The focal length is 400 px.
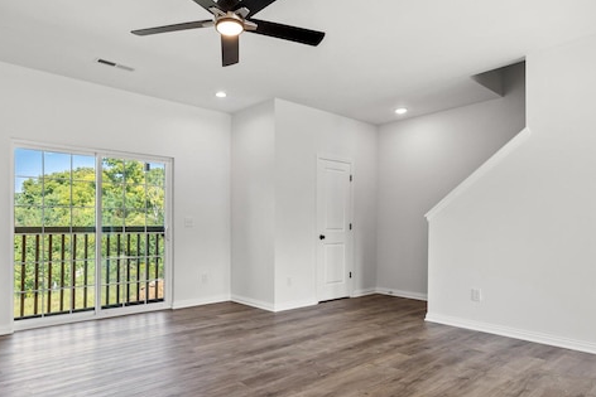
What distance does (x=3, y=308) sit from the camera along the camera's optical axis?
3850 mm

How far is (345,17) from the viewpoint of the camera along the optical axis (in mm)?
3343

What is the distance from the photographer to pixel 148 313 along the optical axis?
4931 millimetres

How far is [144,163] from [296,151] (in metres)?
2.01

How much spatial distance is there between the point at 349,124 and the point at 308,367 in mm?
4199

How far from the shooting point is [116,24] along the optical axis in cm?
333

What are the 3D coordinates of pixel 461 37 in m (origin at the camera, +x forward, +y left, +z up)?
(3.76, -1.42, 1.40)

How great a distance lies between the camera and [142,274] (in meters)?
5.01

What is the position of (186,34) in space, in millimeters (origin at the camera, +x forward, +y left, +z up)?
(3548, 984, 1426)

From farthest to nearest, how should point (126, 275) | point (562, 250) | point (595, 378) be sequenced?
point (126, 275)
point (562, 250)
point (595, 378)

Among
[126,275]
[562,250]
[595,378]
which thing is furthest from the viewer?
[126,275]

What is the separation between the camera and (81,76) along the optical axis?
4425 mm

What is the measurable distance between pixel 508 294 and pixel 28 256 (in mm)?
5112

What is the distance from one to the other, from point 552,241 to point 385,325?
5.99 ft

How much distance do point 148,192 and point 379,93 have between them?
3230 mm

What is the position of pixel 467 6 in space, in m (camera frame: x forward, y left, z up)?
(3.25, -1.27, 1.44)

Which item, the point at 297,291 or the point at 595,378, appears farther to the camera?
the point at 297,291

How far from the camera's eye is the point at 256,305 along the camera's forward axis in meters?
5.37

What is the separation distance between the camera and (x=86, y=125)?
4.58 meters

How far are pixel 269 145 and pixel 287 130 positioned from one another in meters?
0.34

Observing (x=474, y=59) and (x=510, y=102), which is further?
(x=510, y=102)

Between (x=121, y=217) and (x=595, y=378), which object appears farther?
(x=121, y=217)

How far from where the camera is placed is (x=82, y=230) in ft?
15.0
